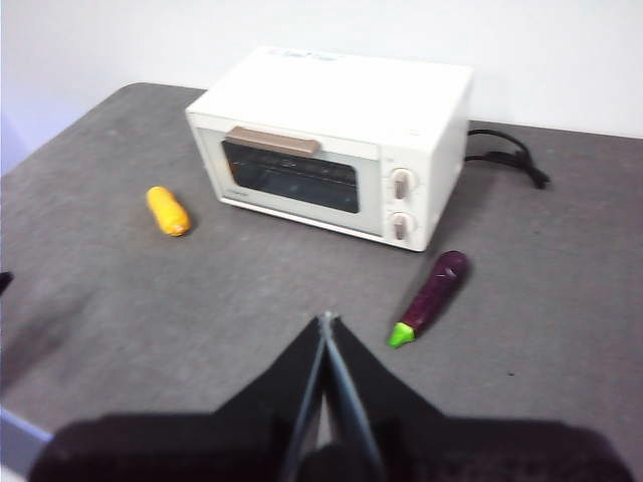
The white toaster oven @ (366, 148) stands 8.0 inches high.
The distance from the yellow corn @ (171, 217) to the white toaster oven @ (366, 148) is 14.1 inches.
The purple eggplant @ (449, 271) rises 1.6 inches from the table.
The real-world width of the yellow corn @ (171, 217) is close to 1.7 inches.
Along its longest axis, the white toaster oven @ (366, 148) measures 16.2 inches.
